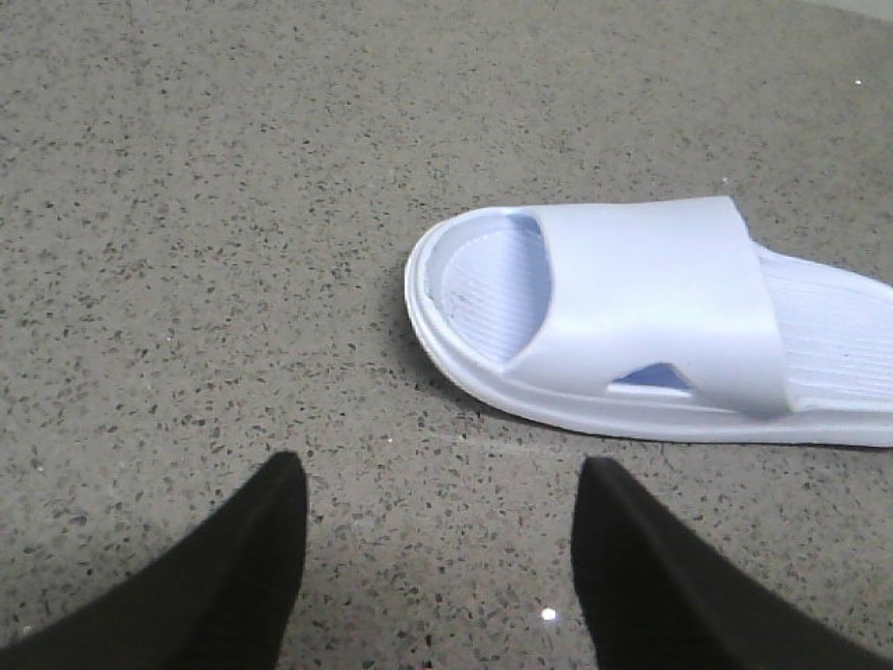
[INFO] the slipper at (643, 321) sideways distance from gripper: Right by 6.8 cm
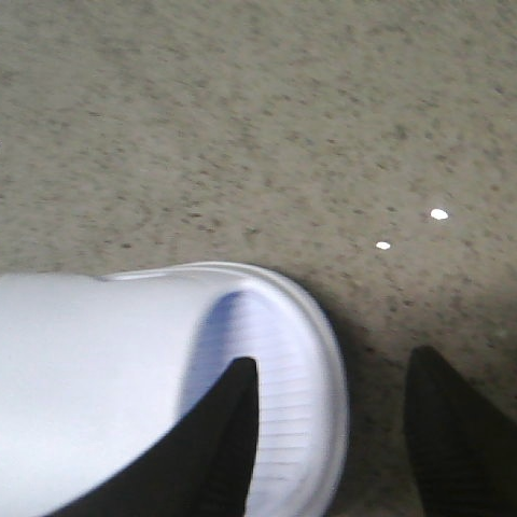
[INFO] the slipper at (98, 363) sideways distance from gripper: Left by 7.5 cm
